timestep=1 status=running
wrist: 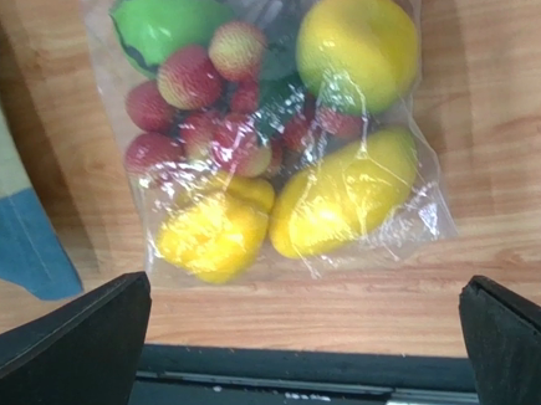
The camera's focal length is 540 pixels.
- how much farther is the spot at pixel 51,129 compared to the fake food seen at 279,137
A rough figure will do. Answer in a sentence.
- The offset in depth of the spot at pixel 51,129 relative to the fake food seen at 279,137 is 18 cm.
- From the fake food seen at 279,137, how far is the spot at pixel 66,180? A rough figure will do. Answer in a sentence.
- A straight line from the fake food seen at 279,137 to the spot at pixel 66,180 would be 27 cm long.
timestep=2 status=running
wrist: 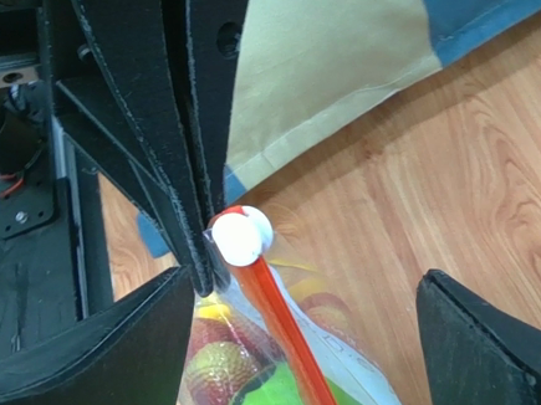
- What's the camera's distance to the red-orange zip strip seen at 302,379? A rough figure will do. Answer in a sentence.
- In this image, the depth of the red-orange zip strip seen at 302,379 is roughly 17 cm.
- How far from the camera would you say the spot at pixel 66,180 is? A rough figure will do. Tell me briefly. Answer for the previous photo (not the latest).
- The depth of the spot at pixel 66,180 is 52 cm.
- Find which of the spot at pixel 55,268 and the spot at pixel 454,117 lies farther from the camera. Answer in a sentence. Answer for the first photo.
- Comparing the spot at pixel 454,117 and the spot at pixel 55,268, the more distant object is the spot at pixel 55,268.
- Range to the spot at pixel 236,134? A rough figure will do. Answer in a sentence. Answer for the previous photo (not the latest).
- By my estimate, the spot at pixel 236,134 is 33 cm from the camera.
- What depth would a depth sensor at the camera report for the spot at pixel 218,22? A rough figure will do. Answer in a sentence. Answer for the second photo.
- From the lens, the spot at pixel 218,22 is about 14 cm away.
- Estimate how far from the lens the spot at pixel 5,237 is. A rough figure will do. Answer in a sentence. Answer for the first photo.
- Along the camera's viewing axis, the spot at pixel 5,237 is 46 cm out.
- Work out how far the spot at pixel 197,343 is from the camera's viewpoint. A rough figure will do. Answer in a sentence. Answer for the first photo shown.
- The camera is separated from the spot at pixel 197,343 by 49 cm.
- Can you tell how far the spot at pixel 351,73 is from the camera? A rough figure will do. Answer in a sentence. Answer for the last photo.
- Seen from the camera, the spot at pixel 351,73 lies at a depth of 43 cm.
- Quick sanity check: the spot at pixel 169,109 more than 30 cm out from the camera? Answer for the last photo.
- No
